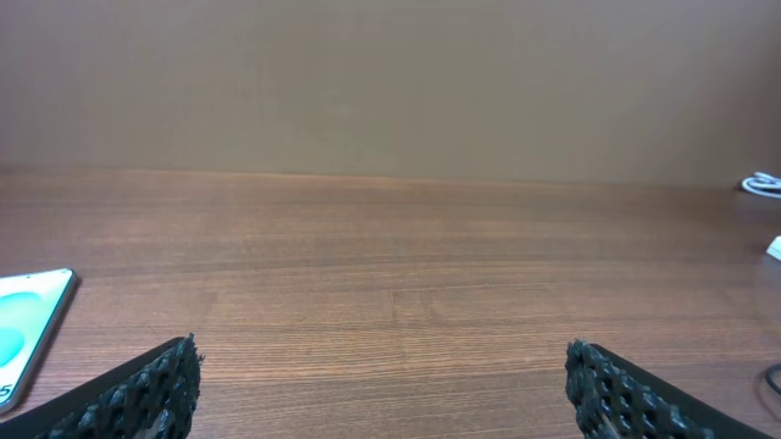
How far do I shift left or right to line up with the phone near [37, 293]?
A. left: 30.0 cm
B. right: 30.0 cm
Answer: A.
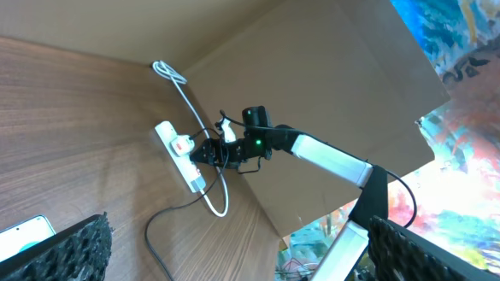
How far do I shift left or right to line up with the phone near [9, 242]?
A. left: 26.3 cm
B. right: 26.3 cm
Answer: A.
